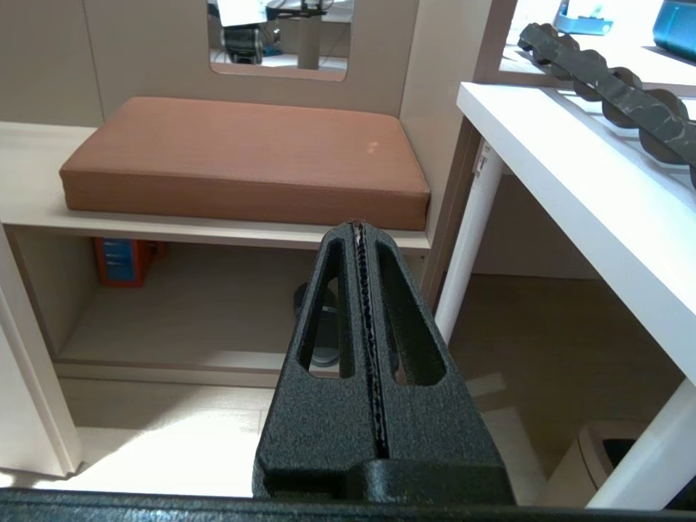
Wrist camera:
- which nearer pixel (521, 364) or the white desk located at (606, 209): The white desk located at (606, 209).
- depth to the cushioned bench shelf located at (243, 155): 892 mm.
- nearest pick (pixel (533, 132), pixel (23, 77)): Pixel (533, 132).
- sensor-to-pixel (160, 61) distance: 1080 mm.
- more distant of pixel (679, 458) / pixel (336, 185): Pixel (336, 185).
- pixel (23, 249) range from camera: 816 mm.
